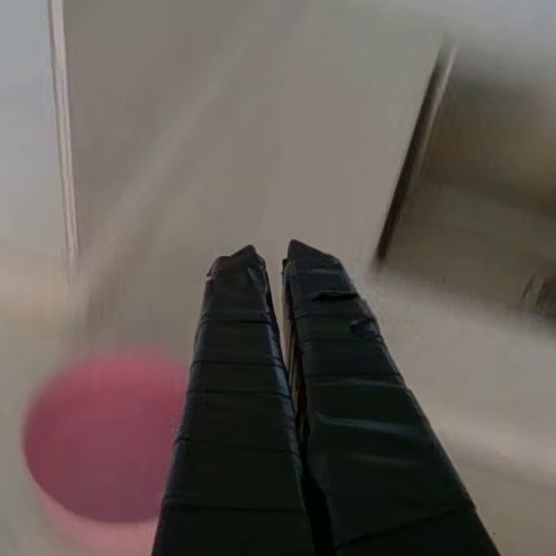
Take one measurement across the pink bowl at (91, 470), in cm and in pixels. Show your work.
Real size ≈ 11.3 cm
Edge pixels: (76, 540), (118, 352)
Apparent size = √((118 - 76)² + (540 - 352)²) = 193 px
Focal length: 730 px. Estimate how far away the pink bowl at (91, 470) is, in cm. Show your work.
Distance = focal length × real size / apparent size = 730 × 11.3 / 193 = 42.7 cm
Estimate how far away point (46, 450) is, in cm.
41.7
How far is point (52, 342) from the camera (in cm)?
52.8
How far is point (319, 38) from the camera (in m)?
0.881
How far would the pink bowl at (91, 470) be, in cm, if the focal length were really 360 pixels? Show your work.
Distance = focal length × real size / apparent size = 360 × 11.3 / 193 = 21.1 cm
